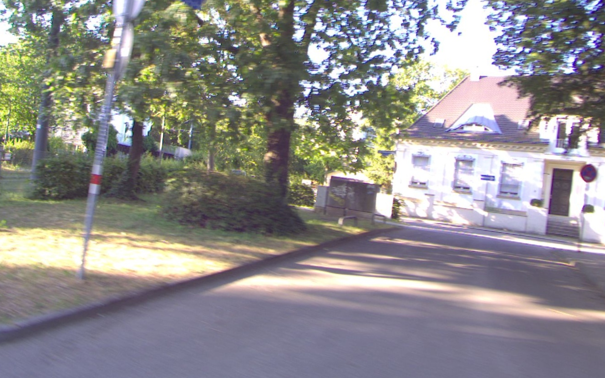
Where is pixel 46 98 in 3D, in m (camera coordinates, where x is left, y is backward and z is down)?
(7.62, -12.63, -2.58)

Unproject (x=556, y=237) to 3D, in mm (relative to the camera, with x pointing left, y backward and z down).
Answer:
(-13852, -26312, 2549)

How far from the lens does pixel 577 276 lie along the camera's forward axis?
10529mm

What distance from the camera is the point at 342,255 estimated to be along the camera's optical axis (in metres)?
9.10

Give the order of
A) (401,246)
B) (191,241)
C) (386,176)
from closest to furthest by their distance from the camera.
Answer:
(191,241), (401,246), (386,176)

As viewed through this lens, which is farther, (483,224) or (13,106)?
(13,106)

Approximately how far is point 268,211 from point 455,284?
13.9 feet

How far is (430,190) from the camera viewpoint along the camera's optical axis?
104ft

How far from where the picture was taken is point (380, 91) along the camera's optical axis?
1535 centimetres

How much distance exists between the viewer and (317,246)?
927 cm

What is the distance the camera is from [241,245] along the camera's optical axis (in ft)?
26.6

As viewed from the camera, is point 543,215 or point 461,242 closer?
point 461,242

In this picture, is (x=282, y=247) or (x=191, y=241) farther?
(x=282, y=247)

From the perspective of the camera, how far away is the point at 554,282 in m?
9.29

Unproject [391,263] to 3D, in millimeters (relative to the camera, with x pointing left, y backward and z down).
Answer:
(-1715, -9041, 1382)

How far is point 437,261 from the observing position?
9.89 metres

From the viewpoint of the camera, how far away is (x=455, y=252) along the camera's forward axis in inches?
464

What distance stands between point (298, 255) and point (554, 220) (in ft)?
83.8

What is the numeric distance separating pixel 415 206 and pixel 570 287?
2030cm

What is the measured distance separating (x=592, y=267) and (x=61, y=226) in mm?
12196

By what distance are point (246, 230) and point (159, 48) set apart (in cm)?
416

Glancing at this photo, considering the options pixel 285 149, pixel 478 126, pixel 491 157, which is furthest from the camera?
pixel 478 126

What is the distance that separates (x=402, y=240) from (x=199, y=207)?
6154 mm
